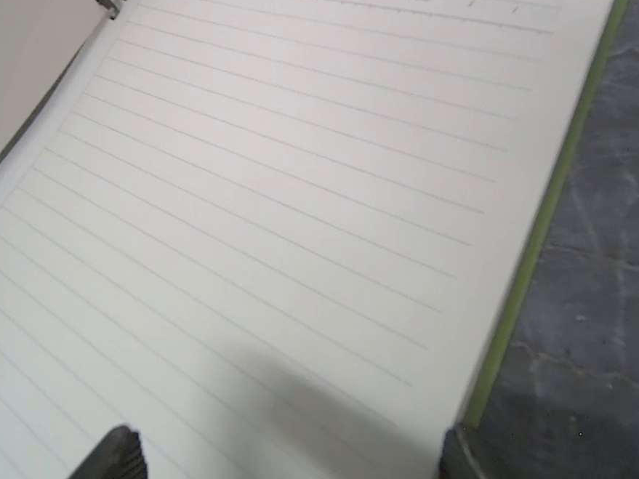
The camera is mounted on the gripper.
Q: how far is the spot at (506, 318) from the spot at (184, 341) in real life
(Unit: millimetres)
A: Roughly 82 millimetres in a straight line.
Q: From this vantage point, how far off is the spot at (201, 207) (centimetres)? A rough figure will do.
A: 15 centimetres or so.
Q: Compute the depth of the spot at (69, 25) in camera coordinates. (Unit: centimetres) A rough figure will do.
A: It's roughly 17 centimetres from the lens.
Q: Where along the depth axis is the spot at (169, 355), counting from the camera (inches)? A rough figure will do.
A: Approximately 5 inches.
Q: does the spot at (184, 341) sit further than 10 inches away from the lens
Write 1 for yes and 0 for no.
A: 0
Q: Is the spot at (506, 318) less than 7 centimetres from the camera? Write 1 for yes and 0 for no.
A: 0
